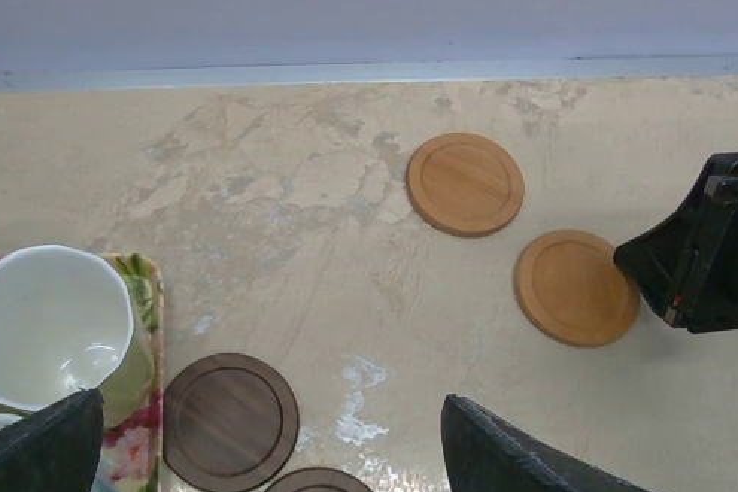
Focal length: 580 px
The cups sits toward which compass direction, west or east, if this photo was taken with the camera level and looking south?
Answer: East
If the photo were flipped horizontally, which side would the cups be on, right or left?
Answer: Right
